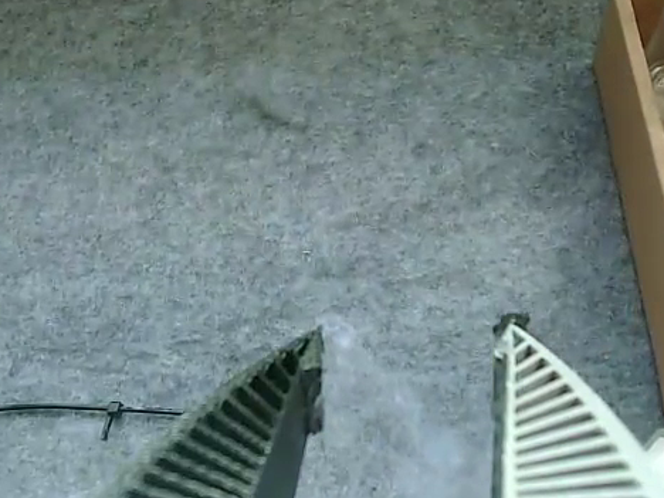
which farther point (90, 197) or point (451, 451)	point (90, 197)
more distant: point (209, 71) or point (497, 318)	point (209, 71)
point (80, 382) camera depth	24.0 cm
